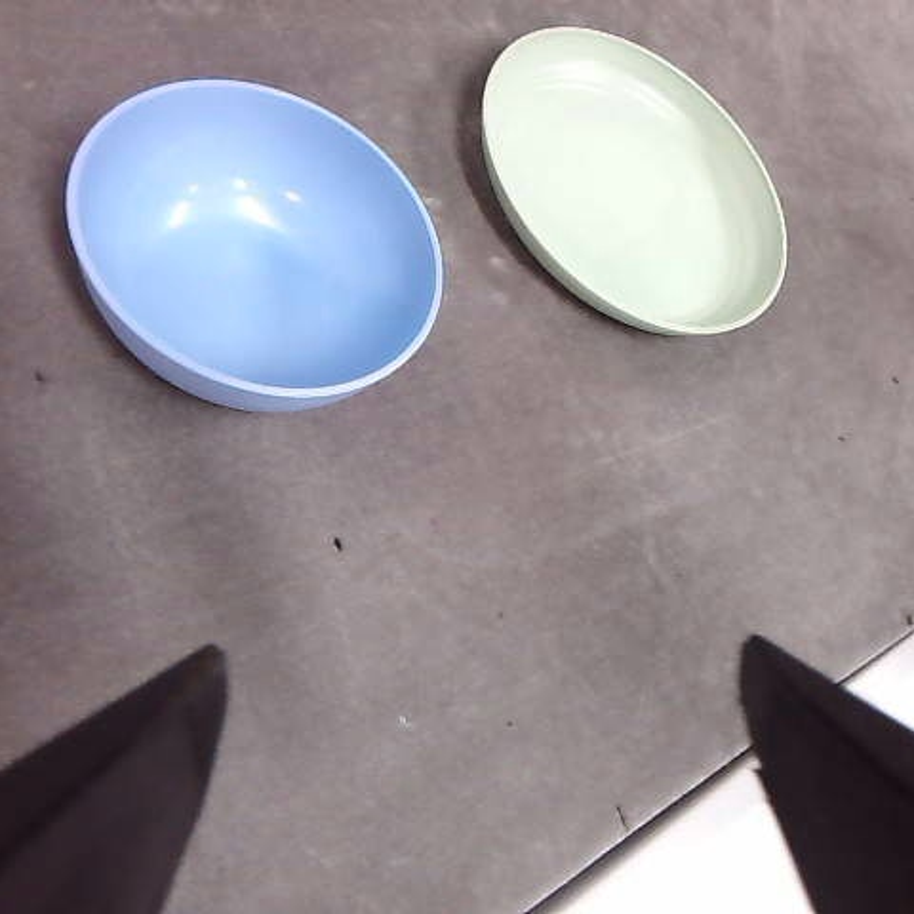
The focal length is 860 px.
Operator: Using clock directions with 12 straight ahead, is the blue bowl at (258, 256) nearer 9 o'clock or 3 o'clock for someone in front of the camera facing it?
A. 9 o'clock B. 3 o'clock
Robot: B. 3 o'clock
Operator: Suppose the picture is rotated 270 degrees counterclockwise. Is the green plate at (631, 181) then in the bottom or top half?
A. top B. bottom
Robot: B. bottom
